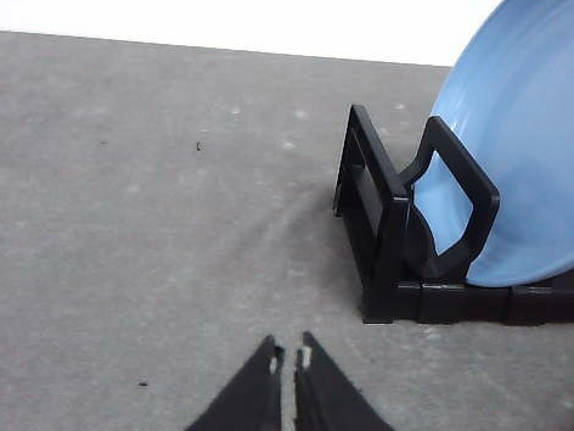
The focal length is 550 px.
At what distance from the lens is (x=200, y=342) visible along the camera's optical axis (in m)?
0.274

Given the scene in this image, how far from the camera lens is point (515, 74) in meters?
0.358

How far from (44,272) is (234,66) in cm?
39.8

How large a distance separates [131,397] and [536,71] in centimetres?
29.5

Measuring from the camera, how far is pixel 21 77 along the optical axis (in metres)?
0.550

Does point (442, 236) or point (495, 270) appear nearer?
point (495, 270)

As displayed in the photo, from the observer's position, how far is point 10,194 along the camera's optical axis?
0.371m

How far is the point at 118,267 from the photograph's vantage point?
318 millimetres

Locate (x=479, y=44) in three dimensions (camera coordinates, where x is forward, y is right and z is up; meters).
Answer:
(0.373, 0.130, 0.115)

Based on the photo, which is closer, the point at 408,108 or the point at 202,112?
the point at 202,112

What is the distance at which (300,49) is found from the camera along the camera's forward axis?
2.292ft

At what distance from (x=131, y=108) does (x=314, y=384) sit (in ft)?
1.491

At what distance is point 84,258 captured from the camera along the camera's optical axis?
32.1cm

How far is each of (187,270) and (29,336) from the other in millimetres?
89

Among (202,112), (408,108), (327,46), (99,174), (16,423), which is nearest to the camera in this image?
(16,423)

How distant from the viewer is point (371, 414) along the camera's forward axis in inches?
3.51

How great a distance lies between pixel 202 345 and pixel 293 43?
50.9 centimetres

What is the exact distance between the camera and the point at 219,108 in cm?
53.2

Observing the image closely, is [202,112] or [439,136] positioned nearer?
[439,136]

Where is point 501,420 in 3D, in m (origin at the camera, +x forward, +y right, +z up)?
(0.252, 0.098, -0.093)

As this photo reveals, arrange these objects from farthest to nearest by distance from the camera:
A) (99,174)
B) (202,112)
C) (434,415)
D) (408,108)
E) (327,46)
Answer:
(327,46) → (408,108) → (202,112) → (99,174) → (434,415)

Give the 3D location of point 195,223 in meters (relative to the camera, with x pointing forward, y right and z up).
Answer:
(0.362, -0.060, -0.005)

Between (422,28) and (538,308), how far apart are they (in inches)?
18.95
